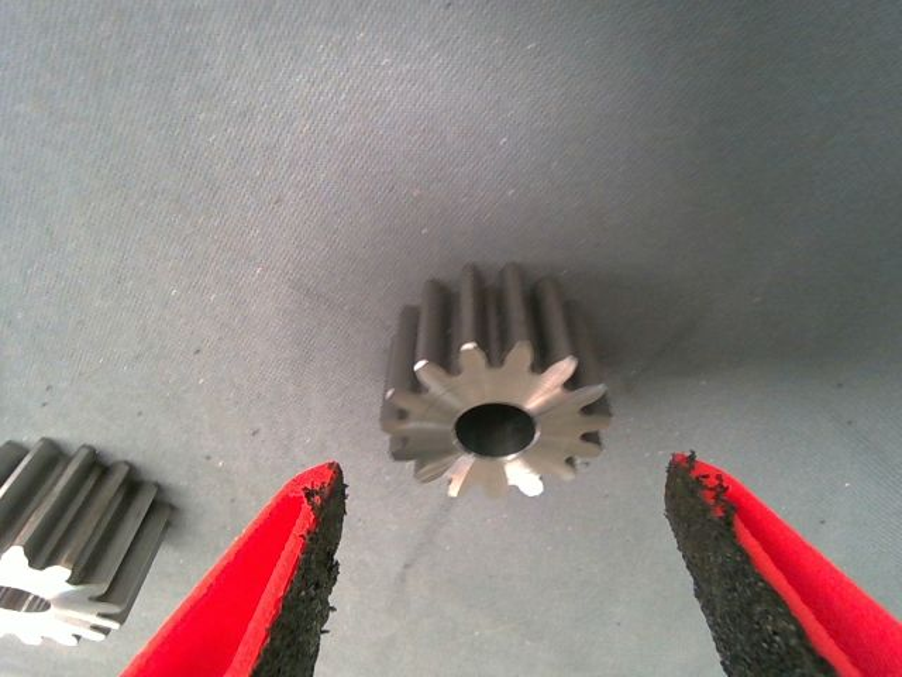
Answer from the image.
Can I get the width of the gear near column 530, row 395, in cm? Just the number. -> 3.6
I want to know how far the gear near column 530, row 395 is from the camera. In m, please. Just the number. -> 0.093
